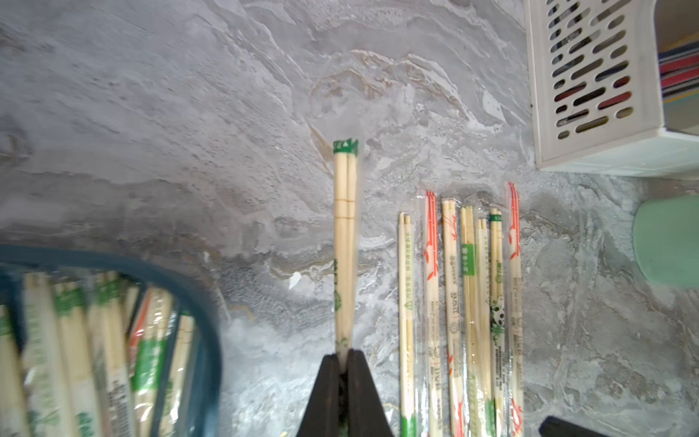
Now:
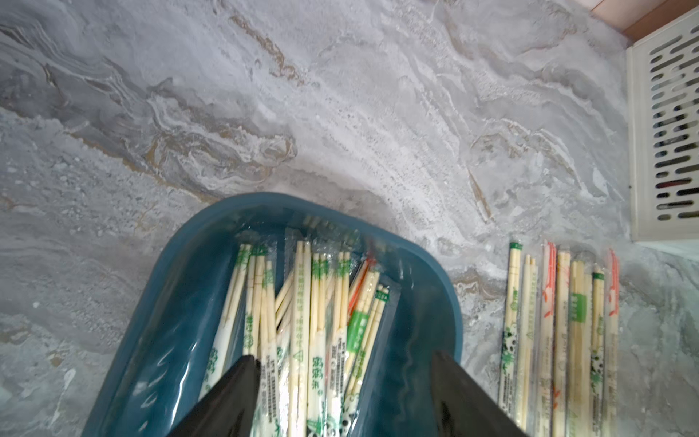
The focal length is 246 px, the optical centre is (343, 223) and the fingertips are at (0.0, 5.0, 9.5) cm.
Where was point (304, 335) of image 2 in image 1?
[56, 392]
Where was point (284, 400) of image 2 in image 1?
out of view
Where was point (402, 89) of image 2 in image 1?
[193, 33]
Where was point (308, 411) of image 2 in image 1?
out of view
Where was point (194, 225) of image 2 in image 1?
out of view
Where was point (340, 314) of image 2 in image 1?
[113, 350]
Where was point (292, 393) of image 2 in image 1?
out of view
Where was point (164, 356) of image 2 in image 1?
out of view
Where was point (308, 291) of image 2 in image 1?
[54, 335]
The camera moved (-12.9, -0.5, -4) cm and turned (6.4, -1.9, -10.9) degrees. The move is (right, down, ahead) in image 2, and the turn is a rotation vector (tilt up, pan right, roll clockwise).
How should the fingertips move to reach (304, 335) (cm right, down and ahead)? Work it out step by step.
Same point in image 1: (56, 392)
Lens distortion: small
With the camera's turn undone = (56, 392) rotated by (-6.4, 1.9, 10.9) degrees = (25, 367)
Shift in x = 25 − 304 = -279 px
Pixels from centre = 25 − 343 = -318 px
Depth = (focal length × move right − pixels from centre × move ahead) / shift = (246 × (-12.9) − (-318) × (-4)) / (-279) = (-3173.4 − 1272) / (-279) = -4445.4 / (-279) = 15.9 cm
Right of the camera ≈ -2.5 cm
Down from the camera ≈ 6.8 cm
Offset = (right, down, depth) − fingertips = (-2.5, 6.8, 15.9) − (0.0, 5.0, 9.5) = (-2.5, 1.8, 6.4) cm
Would closing now pinch that exact spot? no
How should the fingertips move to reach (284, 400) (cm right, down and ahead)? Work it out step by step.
Same point in image 1: out of view, so can't triangulate
Estimated depth ≈ 16.0 cm
Right of the camera ≈ -3.8 cm
Down from the camera ≈ 10.8 cm
Offset = (right, down, depth) − fingertips = (-3.8, 10.8, 16.0) − (0.0, 5.0, 9.5) = (-3.8, 5.8, 6.5) cm
Would closing now pinch that exact spot? no
